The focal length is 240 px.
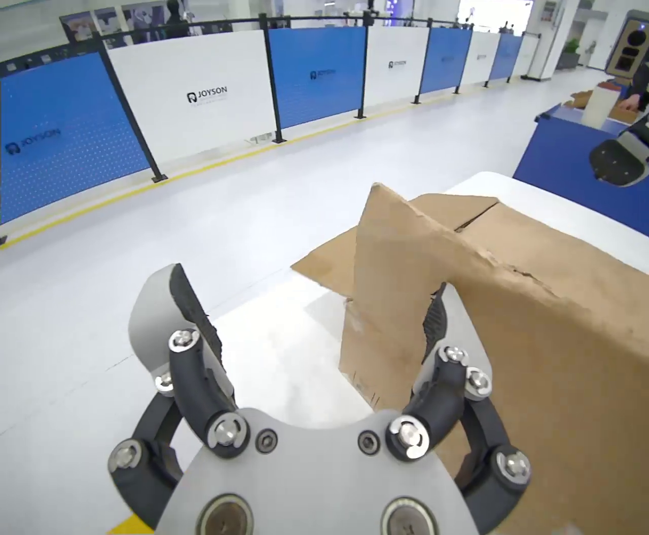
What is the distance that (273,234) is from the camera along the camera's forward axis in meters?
1.657

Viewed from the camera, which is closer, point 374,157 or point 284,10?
point 374,157

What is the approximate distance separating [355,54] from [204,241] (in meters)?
3.138

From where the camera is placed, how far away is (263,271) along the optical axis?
1.422m

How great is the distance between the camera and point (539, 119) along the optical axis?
0.820 m

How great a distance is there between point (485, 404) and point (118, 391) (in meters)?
1.338

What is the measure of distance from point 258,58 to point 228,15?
4.845ft

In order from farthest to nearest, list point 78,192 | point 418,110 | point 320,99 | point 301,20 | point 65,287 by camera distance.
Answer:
point 418,110 → point 320,99 → point 301,20 → point 78,192 → point 65,287

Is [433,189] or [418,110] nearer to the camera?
[433,189]

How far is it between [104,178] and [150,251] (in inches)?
43.27

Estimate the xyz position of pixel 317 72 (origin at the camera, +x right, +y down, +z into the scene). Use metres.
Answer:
(0.029, -2.346, 2.745)

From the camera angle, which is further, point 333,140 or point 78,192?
point 333,140

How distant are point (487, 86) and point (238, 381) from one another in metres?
7.435

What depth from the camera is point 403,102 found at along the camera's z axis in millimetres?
3992

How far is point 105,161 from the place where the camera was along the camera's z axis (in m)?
1.960

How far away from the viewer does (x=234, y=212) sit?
1.862 metres

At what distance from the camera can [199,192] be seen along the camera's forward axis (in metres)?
2.103

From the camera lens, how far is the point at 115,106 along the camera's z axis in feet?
5.959

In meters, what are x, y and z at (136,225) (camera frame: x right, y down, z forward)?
(-1.359, -0.355, 1.795)

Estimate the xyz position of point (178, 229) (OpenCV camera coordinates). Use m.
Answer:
(-0.996, -0.313, 1.740)

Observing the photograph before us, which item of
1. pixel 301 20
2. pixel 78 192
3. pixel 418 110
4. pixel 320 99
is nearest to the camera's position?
pixel 78 192

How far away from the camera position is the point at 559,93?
4.936 meters

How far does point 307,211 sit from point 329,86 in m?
2.172
